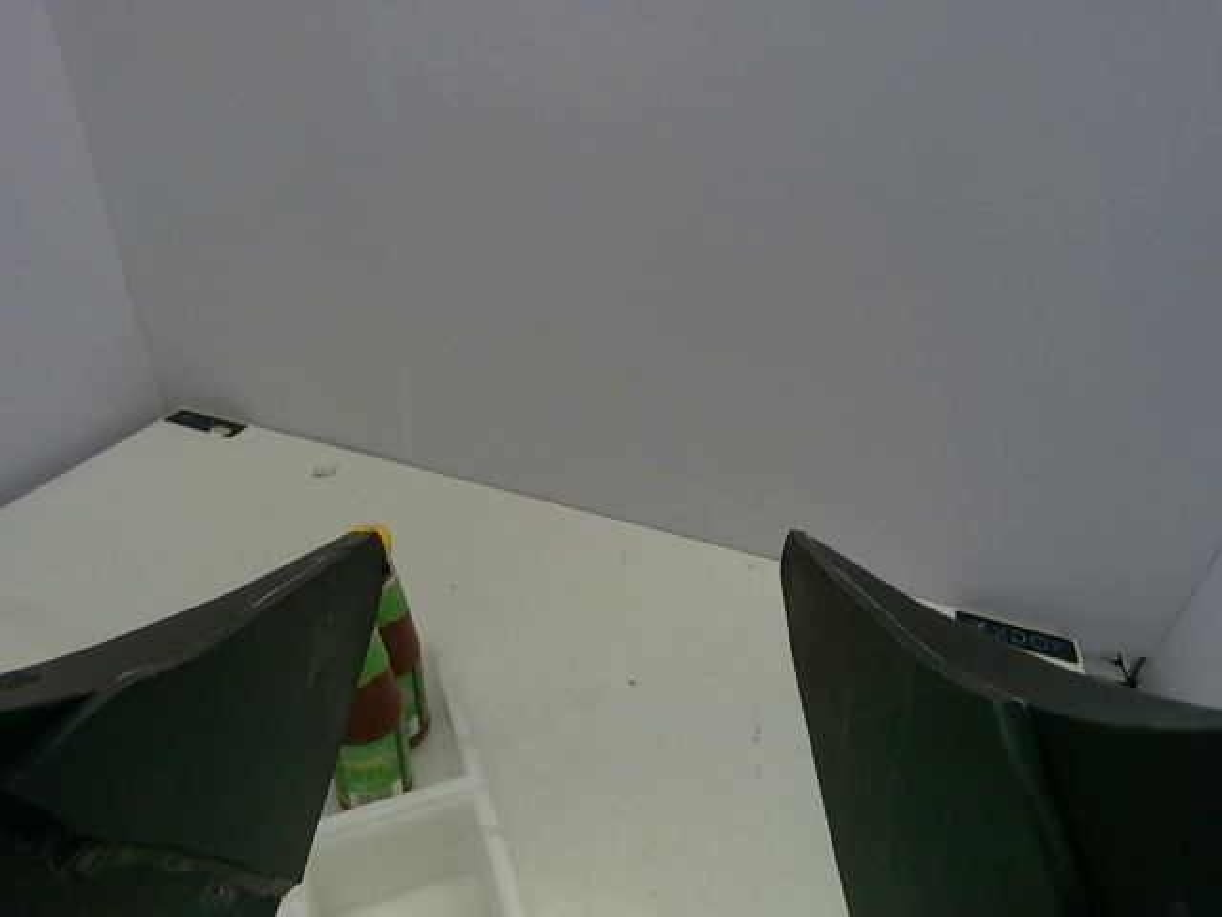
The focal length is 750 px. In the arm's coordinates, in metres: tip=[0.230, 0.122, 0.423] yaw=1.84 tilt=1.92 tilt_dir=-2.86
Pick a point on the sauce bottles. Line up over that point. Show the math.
Sauce bottles: pixel (384, 688)
Spot straight below the gripper: below the image
Gap right in the image ~ -0.128 m
Gap up in the image ~ 0.220 m
Image right, in the arm's axes = (cos(yaw), sin(yaw)) = (cos(1.84), sin(1.84)) = (-0.266, 0.964)
Image up, in the arm's axes = (-sin(yaw), cos(yaw)) = (-0.964, -0.266)
Move = gap right * image right + gap up * image up = -0.128 * (-0.266, 0.964) + 0.220 * (-0.964, -0.266) = (-0.178, -0.182) m
Target = tip + move = (0.230, 0.122) + (-0.178, -0.182) = (0.052, -0.060) m
Distance to move = sqrt((-0.178)**2 + (-0.182)**2) = 0.255 m
Lined up before moving (within 0.02 m)? 0.255 >= 0.02, so no
